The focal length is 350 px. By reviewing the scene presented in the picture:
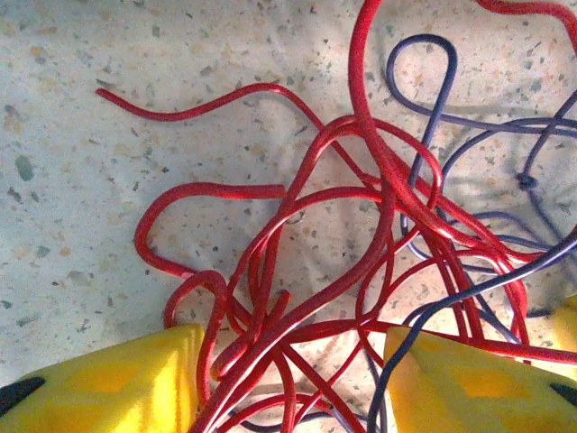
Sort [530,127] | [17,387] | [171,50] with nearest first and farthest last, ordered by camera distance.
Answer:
[17,387] → [171,50] → [530,127]

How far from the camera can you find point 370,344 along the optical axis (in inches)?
4.14

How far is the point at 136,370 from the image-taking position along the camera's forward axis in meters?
0.069

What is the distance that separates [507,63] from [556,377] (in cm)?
8.4

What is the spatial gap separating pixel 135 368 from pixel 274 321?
0.119 feet

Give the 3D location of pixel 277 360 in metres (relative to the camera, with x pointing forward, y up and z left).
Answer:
(0.095, -0.039, 0.003)

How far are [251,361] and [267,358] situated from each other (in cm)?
2.2

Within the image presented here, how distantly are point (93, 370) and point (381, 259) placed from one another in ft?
0.250

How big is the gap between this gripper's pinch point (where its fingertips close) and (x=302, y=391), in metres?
0.023

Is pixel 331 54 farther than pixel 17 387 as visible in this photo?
Yes

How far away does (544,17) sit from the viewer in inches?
3.97

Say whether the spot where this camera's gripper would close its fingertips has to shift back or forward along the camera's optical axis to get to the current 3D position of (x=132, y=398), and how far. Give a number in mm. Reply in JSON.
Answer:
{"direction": "back", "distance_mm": 35}

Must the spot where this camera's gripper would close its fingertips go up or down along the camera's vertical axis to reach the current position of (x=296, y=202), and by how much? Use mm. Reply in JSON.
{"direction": "up", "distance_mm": 38}

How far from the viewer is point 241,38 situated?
8.5 centimetres

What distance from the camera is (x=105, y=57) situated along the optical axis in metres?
0.079

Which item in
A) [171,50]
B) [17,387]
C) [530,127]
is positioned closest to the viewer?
[17,387]

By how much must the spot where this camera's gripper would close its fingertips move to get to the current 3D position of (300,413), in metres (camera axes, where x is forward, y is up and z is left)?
(0.010, -0.024, -0.002)

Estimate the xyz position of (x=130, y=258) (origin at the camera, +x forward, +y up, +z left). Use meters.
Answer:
(0.088, -0.011, 0.040)

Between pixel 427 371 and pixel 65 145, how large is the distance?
3.63 inches

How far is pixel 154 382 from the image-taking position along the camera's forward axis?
0.064 meters

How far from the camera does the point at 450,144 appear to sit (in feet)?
0.334

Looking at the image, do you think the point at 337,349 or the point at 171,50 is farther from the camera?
the point at 337,349

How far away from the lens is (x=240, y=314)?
0.094 metres

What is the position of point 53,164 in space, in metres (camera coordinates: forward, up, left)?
(0.081, 0.012, 0.055)

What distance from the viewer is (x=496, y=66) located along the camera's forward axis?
0.101 m
